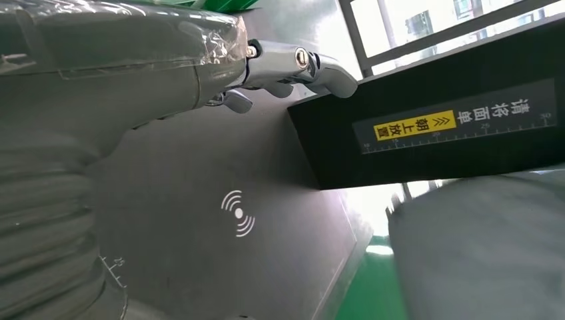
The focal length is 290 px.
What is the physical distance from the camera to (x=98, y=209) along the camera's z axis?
222 millimetres

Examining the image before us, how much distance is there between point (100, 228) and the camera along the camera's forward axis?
0.723 feet
